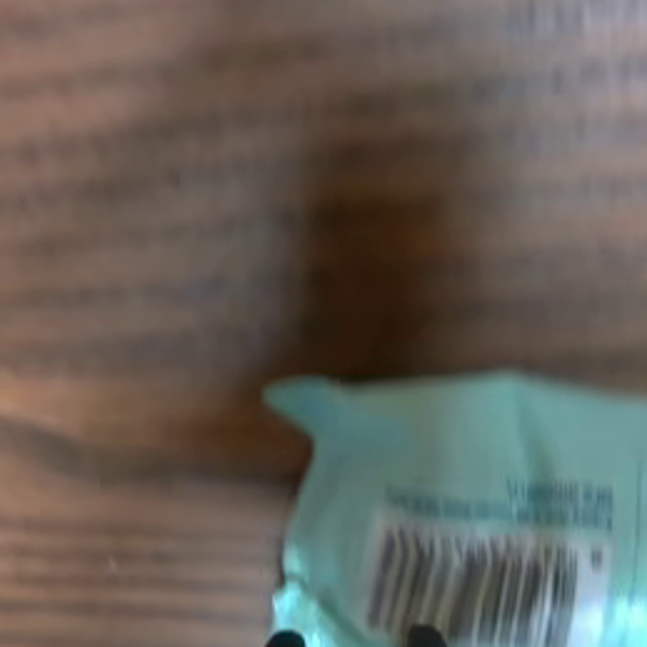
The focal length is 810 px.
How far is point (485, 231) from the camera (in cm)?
10.3
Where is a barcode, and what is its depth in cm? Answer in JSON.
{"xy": [485, 588], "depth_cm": 9.6}
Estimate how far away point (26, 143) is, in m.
0.10
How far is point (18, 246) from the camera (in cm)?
10.7
